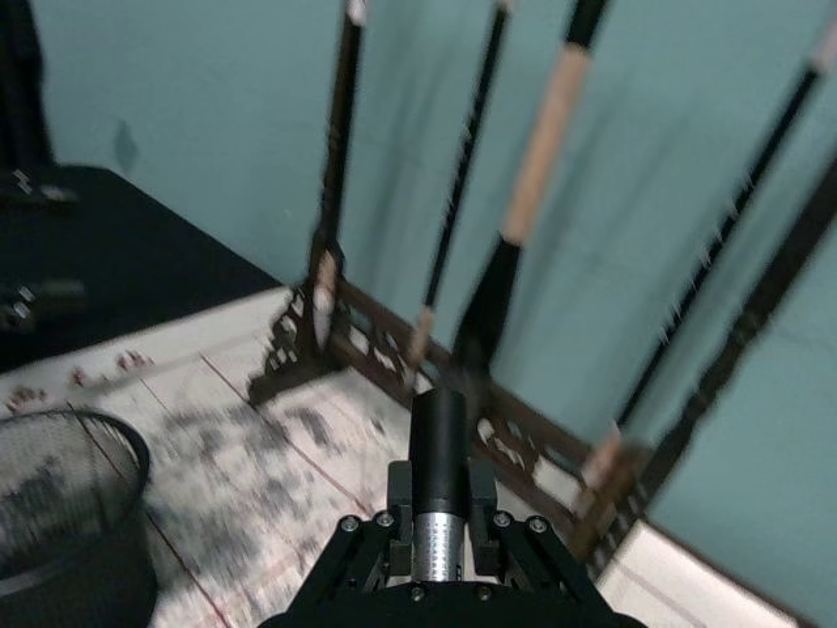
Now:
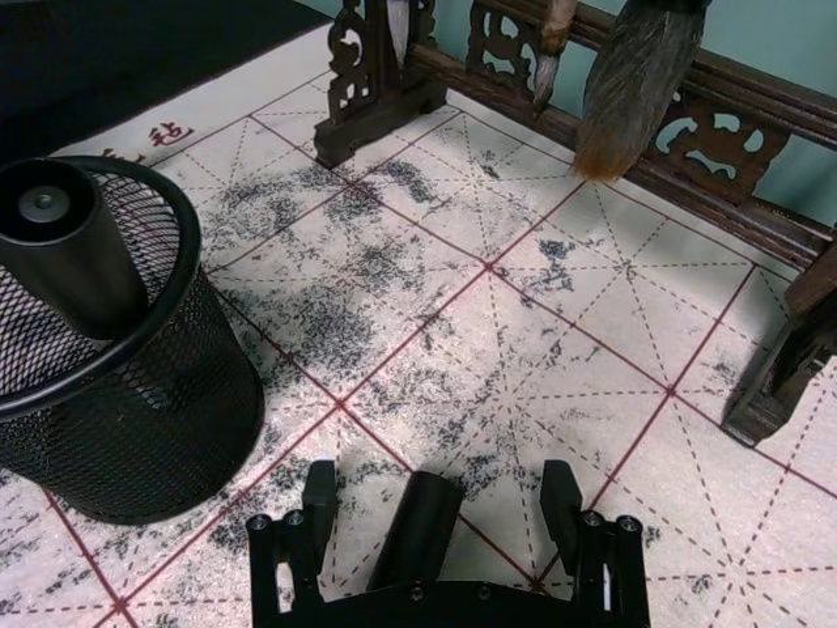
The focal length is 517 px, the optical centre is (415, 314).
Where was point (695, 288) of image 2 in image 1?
hidden
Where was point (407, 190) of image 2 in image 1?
[311, 434]
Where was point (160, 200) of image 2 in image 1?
[124, 442]
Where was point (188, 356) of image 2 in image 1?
[117, 565]
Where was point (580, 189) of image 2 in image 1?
hidden
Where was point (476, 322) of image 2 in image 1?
hidden
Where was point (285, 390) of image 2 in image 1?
[177, 598]
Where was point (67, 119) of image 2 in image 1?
[49, 337]
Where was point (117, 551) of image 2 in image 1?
out of view
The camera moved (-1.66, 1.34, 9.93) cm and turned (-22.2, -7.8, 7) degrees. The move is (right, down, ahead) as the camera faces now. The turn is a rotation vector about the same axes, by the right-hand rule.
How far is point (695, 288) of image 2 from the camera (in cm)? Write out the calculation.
Same point in image 1: hidden, so can't triangulate
Depth ≈ 25.5 cm
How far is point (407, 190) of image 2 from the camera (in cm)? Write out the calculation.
Same point in image 1: (311, 434)
Lens distortion: small
Corrected for the turn = (311, 434) rotated by (22.2, 7.8, -7) degrees = (387, 238)
Shift in y = 238 − 190 = 48 px
Pixels from centre = 238 − 314 = -76 px
Depth = (focal length × move down − pixels from centre × move ahead) ÷ shift = (517 × 1.34 − (-76) × 9.93) ÷ 48 = (692.78 − (-754.68)) ÷ 48 = 1447.46 ÷ 48 = 30.2 cm
